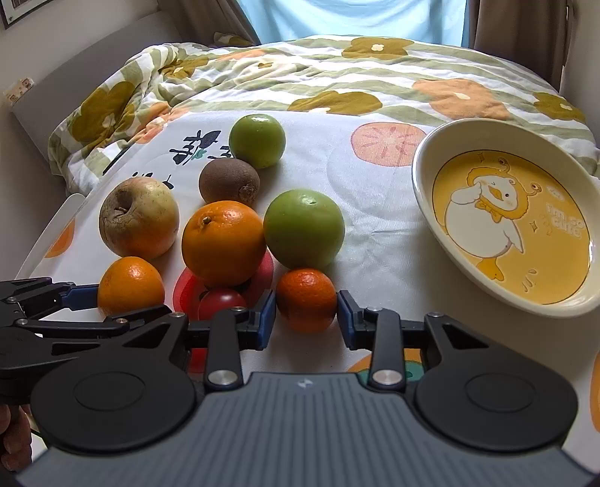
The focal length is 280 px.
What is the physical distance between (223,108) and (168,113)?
28.8cm

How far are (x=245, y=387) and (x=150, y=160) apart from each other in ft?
1.204

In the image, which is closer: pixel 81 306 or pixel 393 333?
pixel 393 333

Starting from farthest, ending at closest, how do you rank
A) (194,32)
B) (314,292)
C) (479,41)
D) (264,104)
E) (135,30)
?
(194,32) > (135,30) > (479,41) > (264,104) > (314,292)

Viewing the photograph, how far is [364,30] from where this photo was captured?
1.200 meters

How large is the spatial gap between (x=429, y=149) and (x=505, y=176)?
0.285 ft

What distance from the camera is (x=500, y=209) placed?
0.188 m

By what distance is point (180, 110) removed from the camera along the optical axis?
891 mm

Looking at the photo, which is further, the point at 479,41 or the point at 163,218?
the point at 479,41

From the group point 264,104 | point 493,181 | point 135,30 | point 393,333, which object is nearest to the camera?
point 393,333

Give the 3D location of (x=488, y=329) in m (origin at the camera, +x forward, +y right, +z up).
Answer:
(0.142, 0.118, -0.064)

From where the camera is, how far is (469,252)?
6.77 inches

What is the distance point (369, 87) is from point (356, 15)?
0.866 metres

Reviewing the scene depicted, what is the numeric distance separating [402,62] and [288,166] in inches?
33.21

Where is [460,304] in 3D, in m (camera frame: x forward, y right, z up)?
(0.157, 0.103, -0.049)

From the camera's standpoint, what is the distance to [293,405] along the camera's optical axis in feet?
0.160

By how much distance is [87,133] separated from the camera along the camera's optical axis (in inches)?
29.56

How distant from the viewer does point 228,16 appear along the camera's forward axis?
1.266 meters

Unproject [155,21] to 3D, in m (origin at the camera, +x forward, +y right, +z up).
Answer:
(1.113, -0.858, 1.214)

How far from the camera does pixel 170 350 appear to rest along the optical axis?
0.066 m

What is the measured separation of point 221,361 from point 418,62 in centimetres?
105.0

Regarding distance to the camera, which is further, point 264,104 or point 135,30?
point 135,30

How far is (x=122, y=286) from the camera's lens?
0.156m
